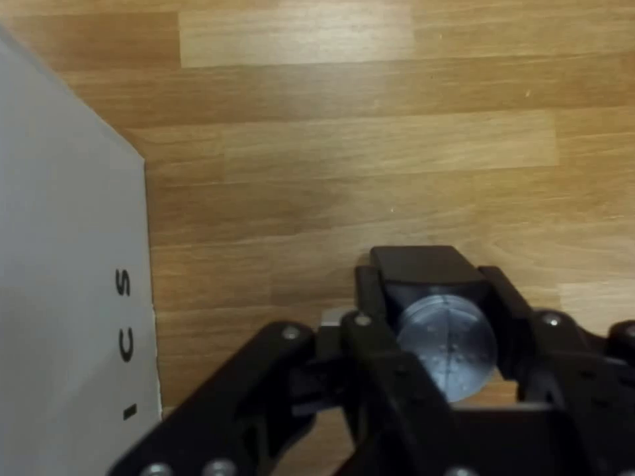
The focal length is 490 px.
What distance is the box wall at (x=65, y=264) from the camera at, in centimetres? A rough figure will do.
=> 13 cm
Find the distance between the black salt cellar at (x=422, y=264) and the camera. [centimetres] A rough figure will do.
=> 16 cm
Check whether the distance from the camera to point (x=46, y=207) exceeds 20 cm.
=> No
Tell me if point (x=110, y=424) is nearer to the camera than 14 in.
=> Yes
